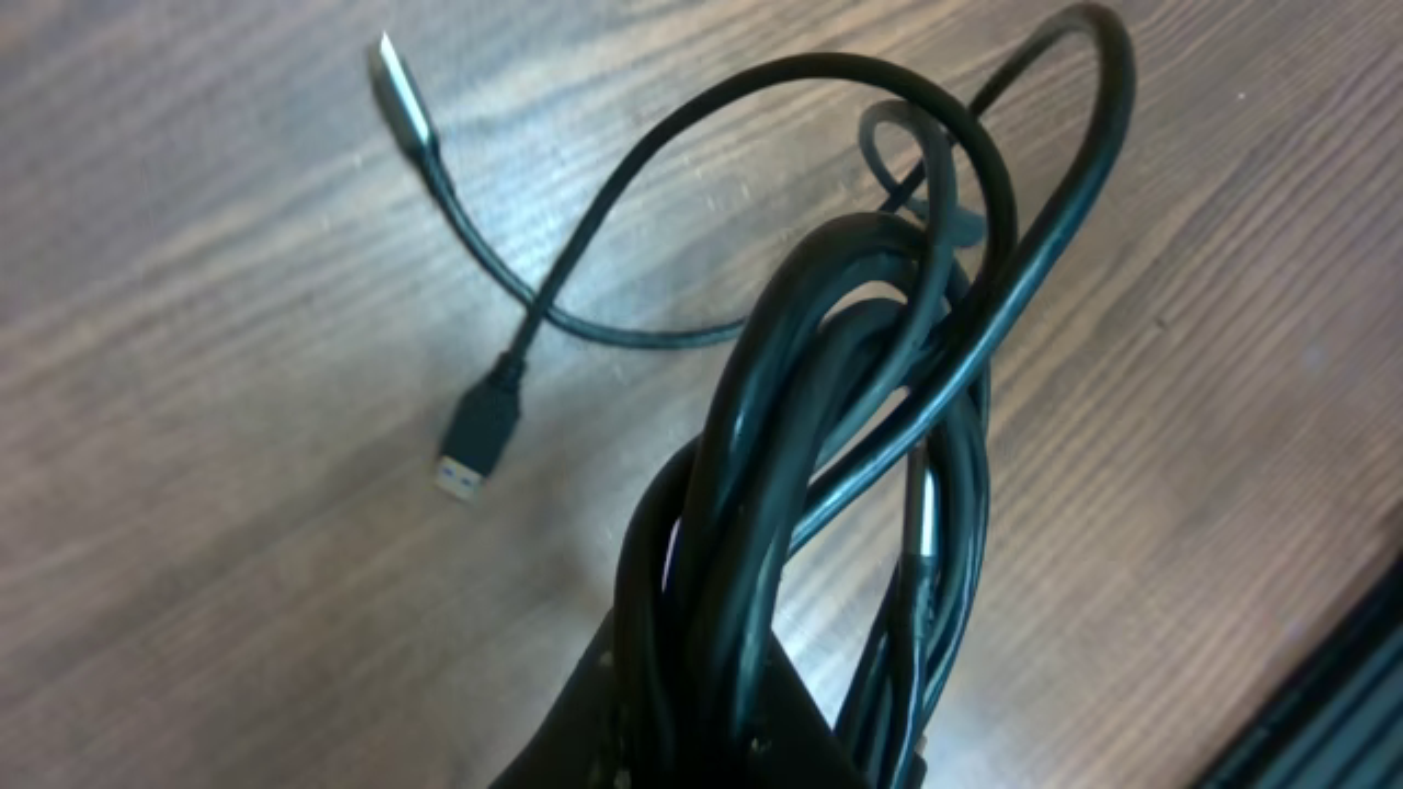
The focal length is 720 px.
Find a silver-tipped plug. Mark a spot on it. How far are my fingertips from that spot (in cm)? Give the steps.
Where the fingertips would meet: pixel (696, 647), depth ≈ 9.5 cm
Silver-tipped plug: pixel (397, 90), depth ≈ 20.2 cm
Ahead = object depth − fingertip depth = 20.2 − 9.5 = 10.7 cm
Right of the fingertips ≈ -8.6 cm
Down from the fingertips ≈ -12.1 cm
Total distance = √(ahead² + right² + down²) = √(10.7² + (-8.6)² + (-12.1)²) = 18.3 cm
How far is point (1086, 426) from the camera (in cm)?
27.7
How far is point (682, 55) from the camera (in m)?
0.227
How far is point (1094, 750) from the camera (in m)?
0.280
